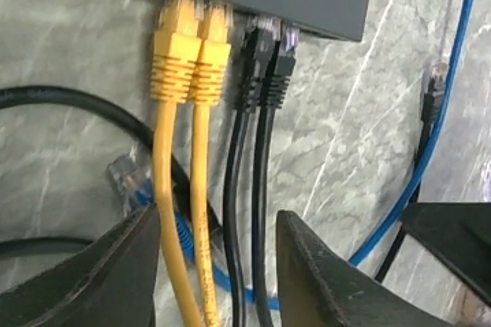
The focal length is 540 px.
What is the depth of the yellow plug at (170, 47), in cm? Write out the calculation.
True span ≈ 1.5 cm
Edges: (153, 46), (199, 49)
Span in the image = √((199 − 153)² + (49 − 46)²) = 46 px
Depth = focal length × true span / span in the image = 540 × 1.5 / 46 = 17.6 cm
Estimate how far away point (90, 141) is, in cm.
17.1
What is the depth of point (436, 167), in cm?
44.3
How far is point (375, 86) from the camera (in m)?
0.321
